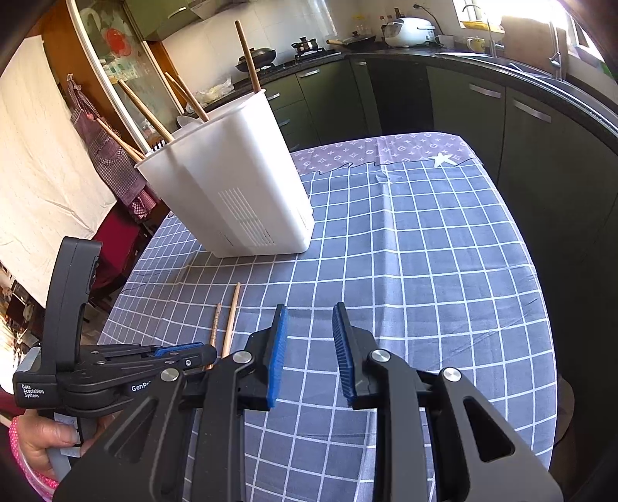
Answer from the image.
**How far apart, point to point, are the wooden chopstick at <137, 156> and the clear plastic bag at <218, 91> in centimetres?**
176.5 centimeters

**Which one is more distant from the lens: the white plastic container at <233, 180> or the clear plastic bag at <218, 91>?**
the clear plastic bag

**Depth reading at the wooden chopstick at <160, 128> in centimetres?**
14.2 centimeters

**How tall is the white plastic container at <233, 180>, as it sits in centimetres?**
15.5 centimeters

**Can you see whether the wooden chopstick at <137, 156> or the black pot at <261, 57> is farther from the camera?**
the black pot

